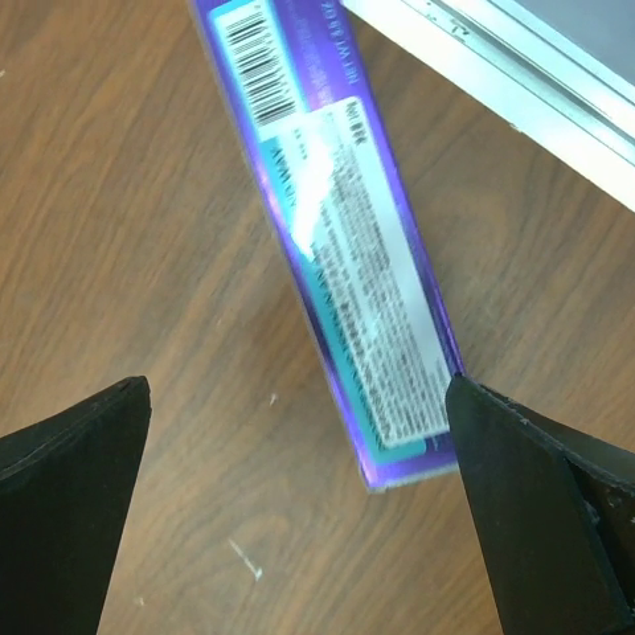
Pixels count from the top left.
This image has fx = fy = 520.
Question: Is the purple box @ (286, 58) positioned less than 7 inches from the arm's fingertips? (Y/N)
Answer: Y.

